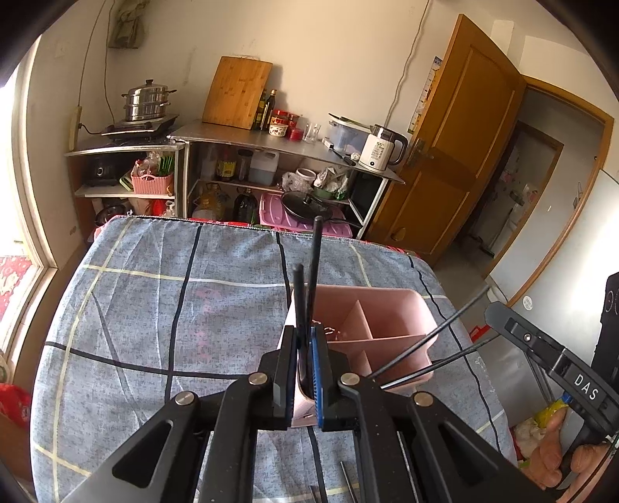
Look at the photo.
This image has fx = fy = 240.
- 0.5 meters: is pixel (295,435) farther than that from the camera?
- no
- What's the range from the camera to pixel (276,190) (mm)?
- roughly 1370 millimeters
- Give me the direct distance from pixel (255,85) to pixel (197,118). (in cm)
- roughly 40.2 centimeters
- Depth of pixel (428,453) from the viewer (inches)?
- roughly 1.7 inches
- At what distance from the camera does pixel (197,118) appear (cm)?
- roughly 110.6 centimeters
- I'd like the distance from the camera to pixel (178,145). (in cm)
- roughly 82.4 centimeters
